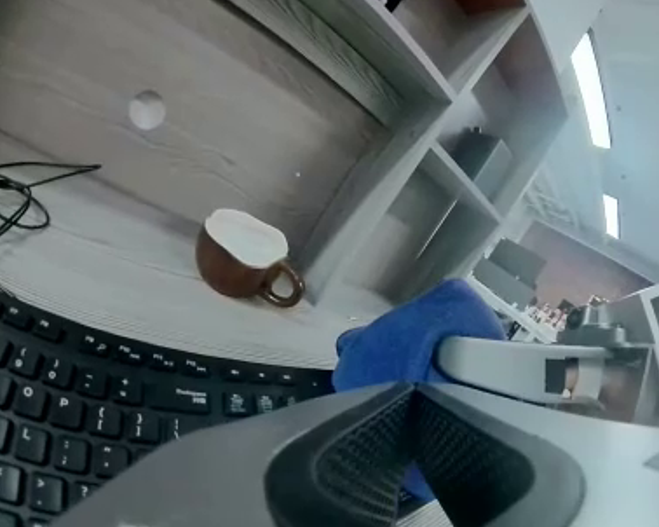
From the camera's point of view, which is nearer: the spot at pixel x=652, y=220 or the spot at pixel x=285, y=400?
the spot at pixel x=285, y=400

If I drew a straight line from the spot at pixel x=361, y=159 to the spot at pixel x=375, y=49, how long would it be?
0.170 m

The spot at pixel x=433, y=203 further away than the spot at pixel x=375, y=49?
yes

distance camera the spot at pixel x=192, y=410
0.141 m

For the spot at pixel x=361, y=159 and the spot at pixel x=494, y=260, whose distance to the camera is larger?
the spot at pixel x=494, y=260

